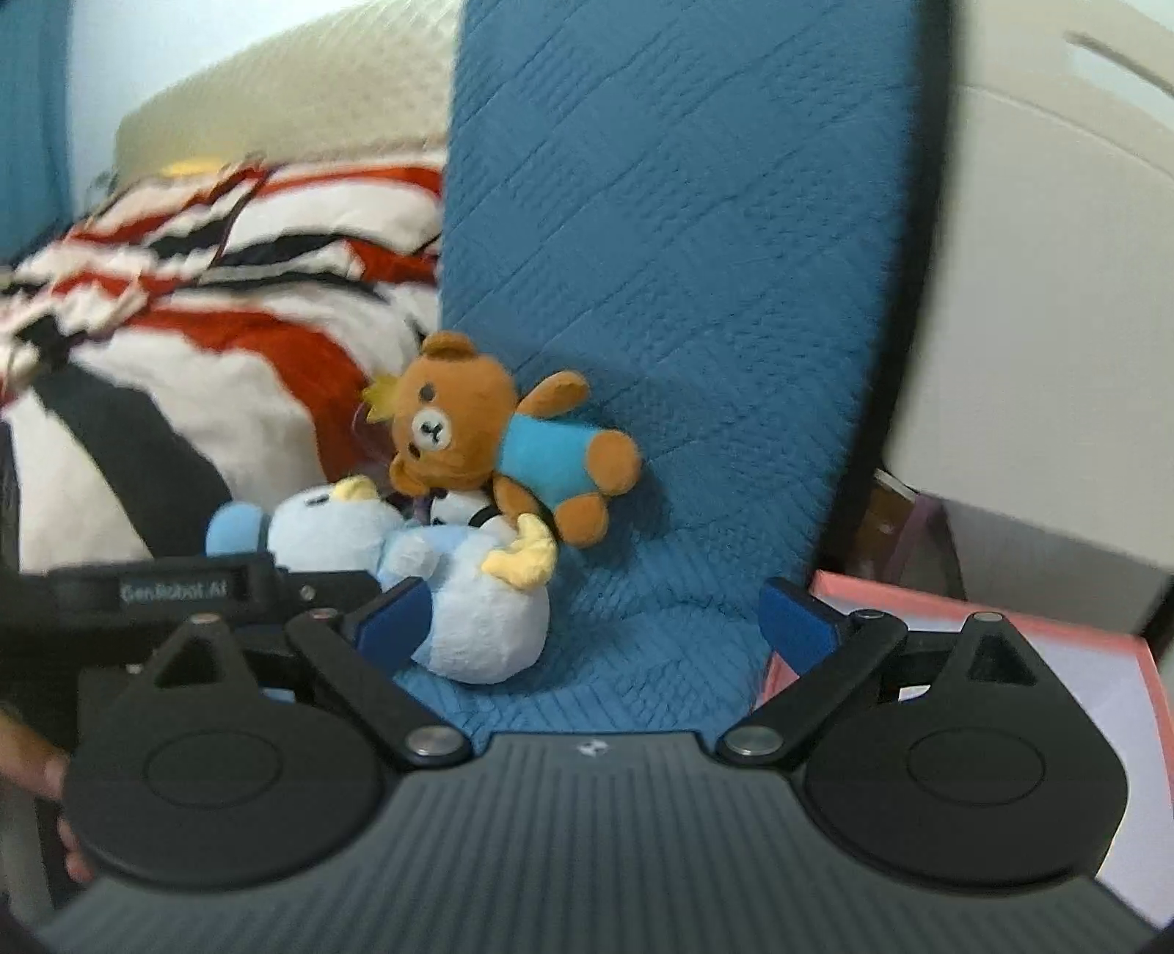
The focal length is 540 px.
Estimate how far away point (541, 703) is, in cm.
33.7
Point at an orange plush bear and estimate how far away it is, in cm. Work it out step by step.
Pixel: (462, 428)
Edges: (390, 399), (635, 482)
Span in pixels = √((635 - 390)² + (482 - 399)²) = 259 px
True span ≈ 20.5 cm
Distance from the camera = focal length · true span / span in pixels = 540 · 20.5 / 259 = 42.7 cm
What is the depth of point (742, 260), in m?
0.331
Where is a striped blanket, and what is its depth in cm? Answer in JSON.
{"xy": [189, 349], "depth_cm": 42.0}
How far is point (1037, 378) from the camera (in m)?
0.219
